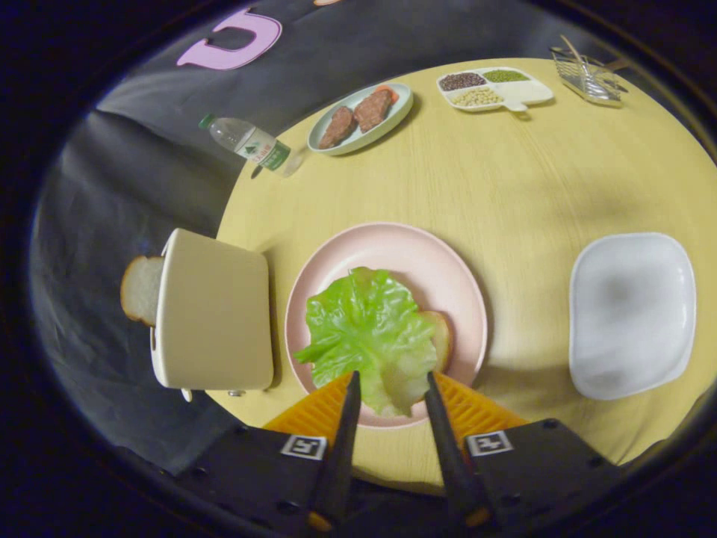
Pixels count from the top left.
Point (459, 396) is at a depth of 10 cm.
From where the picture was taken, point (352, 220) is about 30 cm away.
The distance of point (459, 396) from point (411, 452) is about 14 cm.
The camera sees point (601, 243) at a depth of 12 cm.
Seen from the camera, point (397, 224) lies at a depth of 21 cm.
